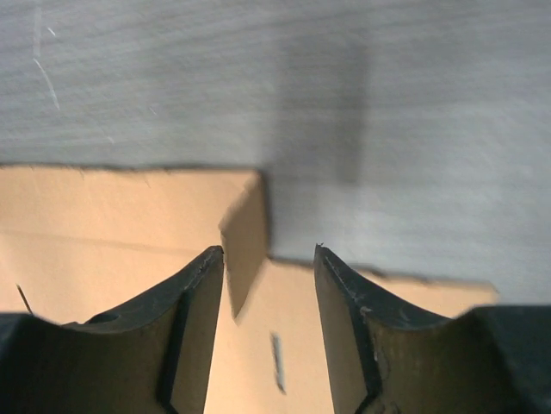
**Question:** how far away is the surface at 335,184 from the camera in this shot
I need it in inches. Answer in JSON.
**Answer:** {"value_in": 7.1}

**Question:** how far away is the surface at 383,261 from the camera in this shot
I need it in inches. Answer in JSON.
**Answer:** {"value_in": 7.5}

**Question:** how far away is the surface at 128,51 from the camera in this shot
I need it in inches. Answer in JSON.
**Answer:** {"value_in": 7.2}

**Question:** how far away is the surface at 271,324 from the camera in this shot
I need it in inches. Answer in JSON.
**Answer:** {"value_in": 9.3}

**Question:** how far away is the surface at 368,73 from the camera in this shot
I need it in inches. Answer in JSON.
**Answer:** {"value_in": 6.0}

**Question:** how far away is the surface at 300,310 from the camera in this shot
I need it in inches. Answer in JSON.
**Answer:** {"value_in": 8.8}

